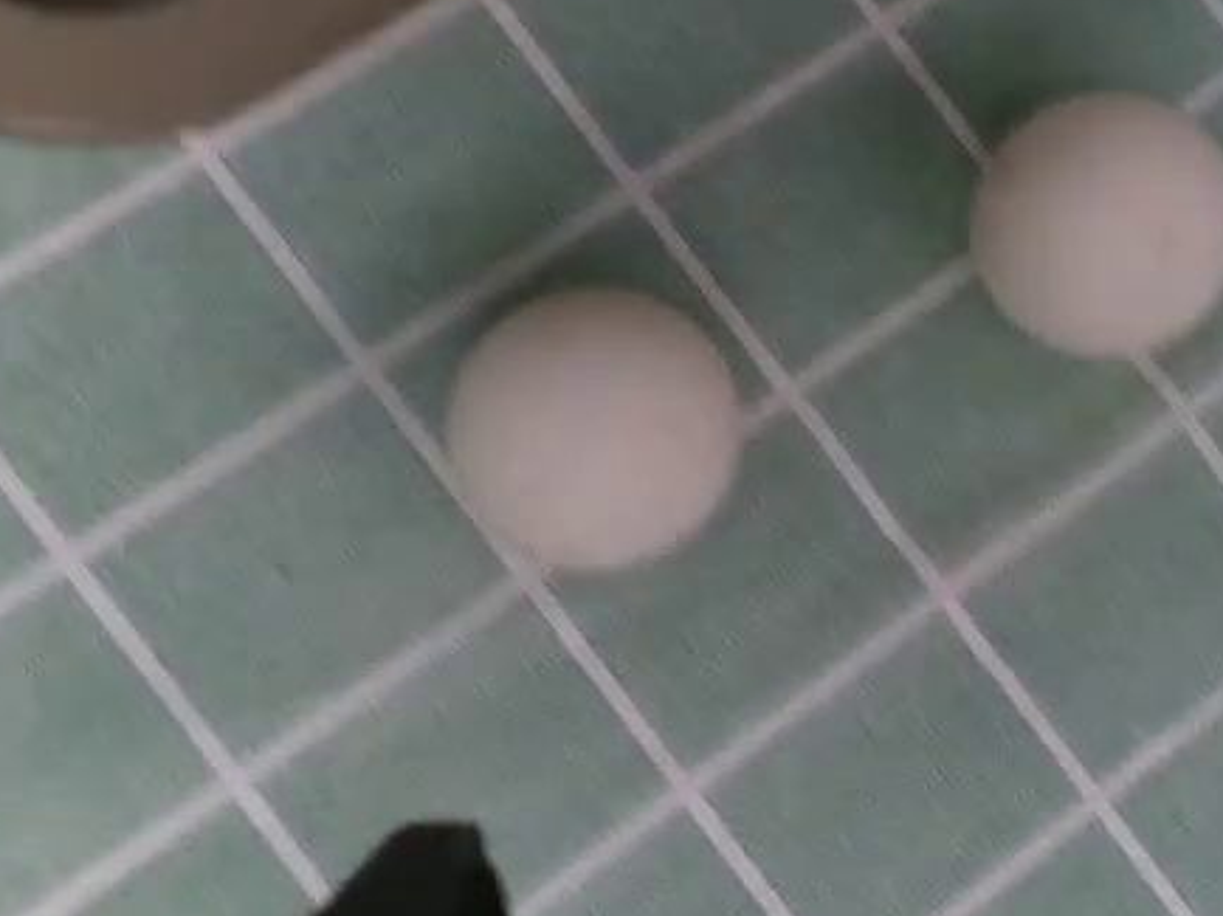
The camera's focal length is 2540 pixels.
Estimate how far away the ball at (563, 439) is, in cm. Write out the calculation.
True span ≈ 3.8 cm
Edges: (458, 475), (731, 384)
Span in the image = √((731 - 458)² + (475 - 384)²) = 288 px
Depth = focal length × true span / span in the image = 2540 × 3.8 / 288 = 33.5 cm
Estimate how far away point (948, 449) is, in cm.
37.8
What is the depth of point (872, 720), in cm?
36.6
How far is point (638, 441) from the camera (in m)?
0.331
